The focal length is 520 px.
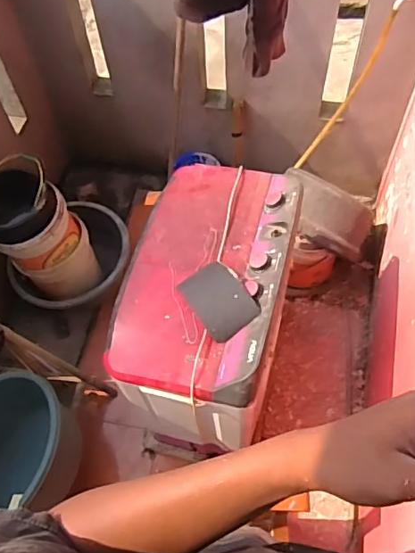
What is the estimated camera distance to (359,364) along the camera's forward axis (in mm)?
2122

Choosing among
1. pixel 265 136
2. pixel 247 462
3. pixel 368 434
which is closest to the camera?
pixel 368 434

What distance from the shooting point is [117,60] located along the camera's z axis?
233.3cm

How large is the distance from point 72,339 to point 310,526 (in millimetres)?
1256

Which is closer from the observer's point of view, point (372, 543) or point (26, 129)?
point (372, 543)

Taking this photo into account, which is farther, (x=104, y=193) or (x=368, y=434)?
(x=104, y=193)

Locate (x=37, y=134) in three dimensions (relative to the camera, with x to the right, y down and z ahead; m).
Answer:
(-0.768, -0.637, 2.419)

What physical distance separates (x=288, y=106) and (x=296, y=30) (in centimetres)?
30.2

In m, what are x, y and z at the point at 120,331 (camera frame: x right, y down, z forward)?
(-0.226, 0.148, 1.359)

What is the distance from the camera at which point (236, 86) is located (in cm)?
219.5

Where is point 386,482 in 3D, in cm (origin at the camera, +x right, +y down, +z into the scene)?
(11.1, 12.8, 31.2)

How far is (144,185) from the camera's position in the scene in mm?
2756

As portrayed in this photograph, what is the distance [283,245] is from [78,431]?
1024mm

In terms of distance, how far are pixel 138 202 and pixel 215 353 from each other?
161.9 centimetres

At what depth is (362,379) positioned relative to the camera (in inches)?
82.63

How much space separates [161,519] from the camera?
38.4cm

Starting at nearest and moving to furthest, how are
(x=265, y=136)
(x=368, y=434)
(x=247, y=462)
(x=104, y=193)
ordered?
(x=368, y=434) < (x=247, y=462) < (x=265, y=136) < (x=104, y=193)

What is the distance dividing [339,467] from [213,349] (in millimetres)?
976

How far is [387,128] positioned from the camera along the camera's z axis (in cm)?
234.4

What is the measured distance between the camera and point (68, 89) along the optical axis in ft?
7.791

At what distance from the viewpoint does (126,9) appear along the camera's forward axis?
2.128m

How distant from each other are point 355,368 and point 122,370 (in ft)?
3.810

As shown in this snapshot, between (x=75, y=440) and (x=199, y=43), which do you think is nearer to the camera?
(x=75, y=440)
